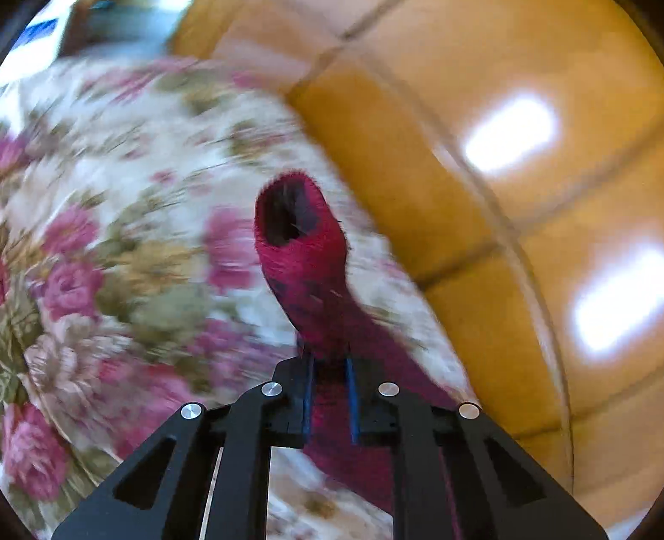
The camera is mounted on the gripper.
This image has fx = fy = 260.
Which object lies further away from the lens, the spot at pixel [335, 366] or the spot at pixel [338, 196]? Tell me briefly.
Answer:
the spot at pixel [338, 196]
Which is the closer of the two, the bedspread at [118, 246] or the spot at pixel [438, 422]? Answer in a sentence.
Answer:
The spot at pixel [438, 422] is nearer.
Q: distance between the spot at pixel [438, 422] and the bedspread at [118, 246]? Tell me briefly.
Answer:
roughly 17.5 cm
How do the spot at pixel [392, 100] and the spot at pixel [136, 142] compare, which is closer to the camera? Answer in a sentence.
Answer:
The spot at pixel [136, 142] is the nearer one.
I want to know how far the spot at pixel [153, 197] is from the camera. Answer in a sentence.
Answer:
The depth is 13.8 cm.
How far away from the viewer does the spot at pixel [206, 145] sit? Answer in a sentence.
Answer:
It's 18.6 cm away.
